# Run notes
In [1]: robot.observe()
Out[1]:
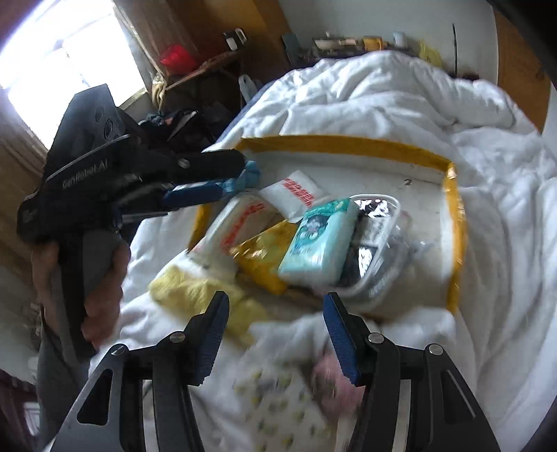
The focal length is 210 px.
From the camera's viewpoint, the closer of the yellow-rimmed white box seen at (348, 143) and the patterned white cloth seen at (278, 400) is the patterned white cloth.
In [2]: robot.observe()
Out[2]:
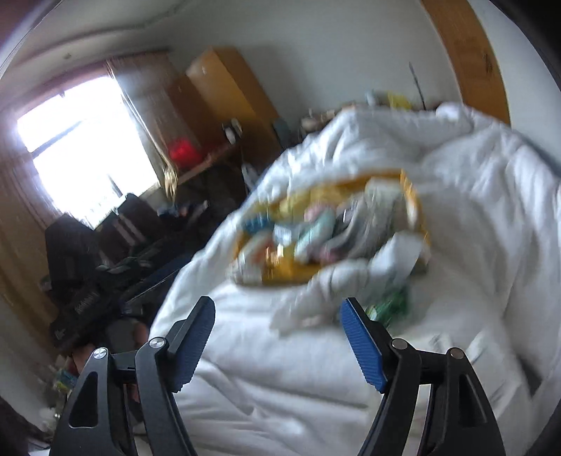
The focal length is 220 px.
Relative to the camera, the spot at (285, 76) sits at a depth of 79.9 inches.
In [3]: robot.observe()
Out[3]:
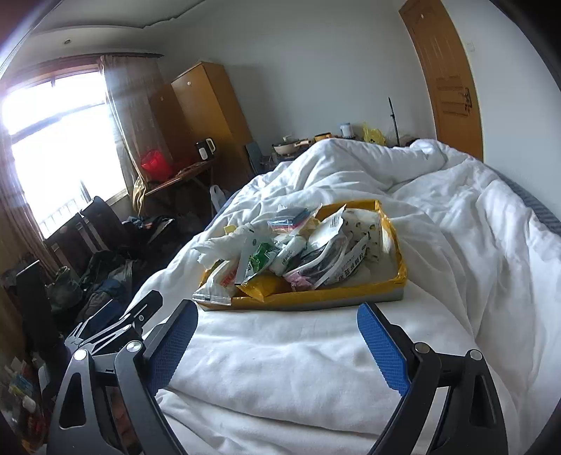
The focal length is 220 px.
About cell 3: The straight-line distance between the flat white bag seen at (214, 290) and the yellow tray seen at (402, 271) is 9.4 inches.
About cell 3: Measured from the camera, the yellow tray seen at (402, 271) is 8.5 inches away.
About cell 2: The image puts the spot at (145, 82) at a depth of 64.3 inches.
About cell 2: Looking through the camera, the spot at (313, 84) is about 79.3 inches away.
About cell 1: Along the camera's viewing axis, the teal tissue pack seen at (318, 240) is 6.4 inches out.
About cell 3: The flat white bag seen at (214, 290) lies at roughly 11.0 inches from the camera.
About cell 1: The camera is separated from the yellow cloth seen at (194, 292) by 7.9 inches.
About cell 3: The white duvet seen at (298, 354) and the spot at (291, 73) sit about 108.3 inches from each other.
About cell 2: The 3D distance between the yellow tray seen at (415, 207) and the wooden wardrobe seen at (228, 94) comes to 92.8 inches.
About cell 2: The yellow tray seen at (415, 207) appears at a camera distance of 10.0 inches.
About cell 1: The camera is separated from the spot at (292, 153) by 11.1 inches.
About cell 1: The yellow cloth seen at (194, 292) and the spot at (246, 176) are 5.8 inches apart.
